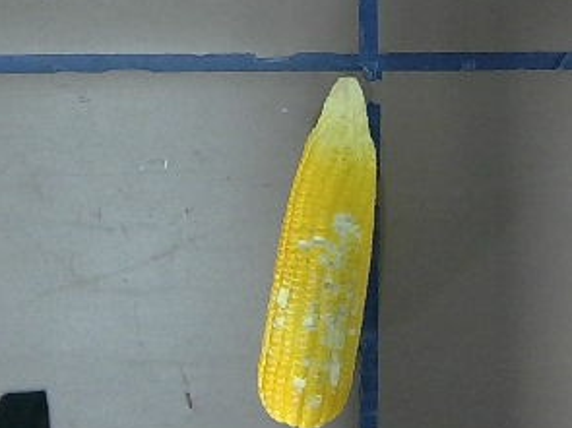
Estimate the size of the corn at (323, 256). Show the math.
Physical size ≈ 18.4 cm
Edge pixels: (297, 426), (351, 78)
Size in the image = √((351 - 297)² + (426 - 78)²) = 352 px
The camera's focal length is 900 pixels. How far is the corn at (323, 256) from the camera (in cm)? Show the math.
Depth = focal length × physical size / size in the image = 900 × 18.4 / 352 = 47.0 cm
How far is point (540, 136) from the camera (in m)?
0.49
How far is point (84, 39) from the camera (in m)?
0.49
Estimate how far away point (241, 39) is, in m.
0.49
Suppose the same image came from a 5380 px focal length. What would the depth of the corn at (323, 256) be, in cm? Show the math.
Depth = focal length × physical size / size in the image = 5380 × 18.4 / 352 = 281.2 cm
